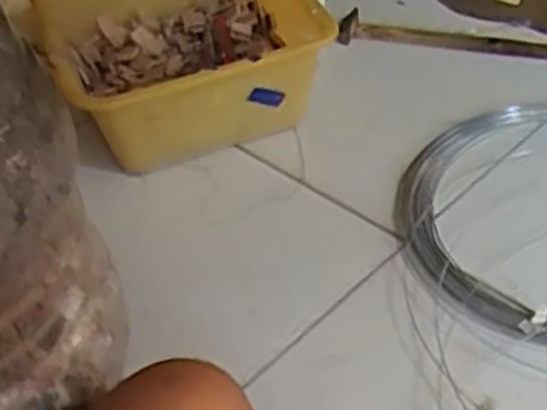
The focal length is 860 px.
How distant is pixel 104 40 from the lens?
0.940 meters

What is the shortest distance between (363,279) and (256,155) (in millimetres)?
224

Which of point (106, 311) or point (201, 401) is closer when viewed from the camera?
point (201, 401)

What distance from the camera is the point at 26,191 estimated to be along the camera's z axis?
48.9 cm

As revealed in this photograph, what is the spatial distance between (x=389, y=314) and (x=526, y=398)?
128 millimetres

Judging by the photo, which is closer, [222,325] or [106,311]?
[106,311]

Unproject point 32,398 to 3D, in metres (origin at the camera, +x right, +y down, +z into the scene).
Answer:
(-0.143, 0.116, 0.560)

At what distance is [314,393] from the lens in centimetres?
67.5

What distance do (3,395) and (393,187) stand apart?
1.364 ft

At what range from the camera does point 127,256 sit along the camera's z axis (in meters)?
0.904

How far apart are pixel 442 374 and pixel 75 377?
0.862 ft

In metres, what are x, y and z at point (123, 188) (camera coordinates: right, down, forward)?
(-0.149, -0.017, 0.895)

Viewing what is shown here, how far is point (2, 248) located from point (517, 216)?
45.9 cm

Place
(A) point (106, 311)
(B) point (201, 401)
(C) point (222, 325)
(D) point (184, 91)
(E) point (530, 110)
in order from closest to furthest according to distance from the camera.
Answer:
(B) point (201, 401), (A) point (106, 311), (C) point (222, 325), (D) point (184, 91), (E) point (530, 110)

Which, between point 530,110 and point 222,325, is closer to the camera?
point 222,325

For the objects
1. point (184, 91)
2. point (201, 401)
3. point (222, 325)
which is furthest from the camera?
point (184, 91)

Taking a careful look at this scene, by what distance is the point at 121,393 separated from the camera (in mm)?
566

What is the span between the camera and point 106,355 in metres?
0.609

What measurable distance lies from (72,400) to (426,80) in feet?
1.780

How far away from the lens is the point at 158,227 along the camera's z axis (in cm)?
91.2

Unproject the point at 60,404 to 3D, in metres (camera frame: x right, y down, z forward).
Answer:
(-0.131, 0.124, 0.578)

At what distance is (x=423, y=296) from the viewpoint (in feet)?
2.343

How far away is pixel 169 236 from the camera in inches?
35.28
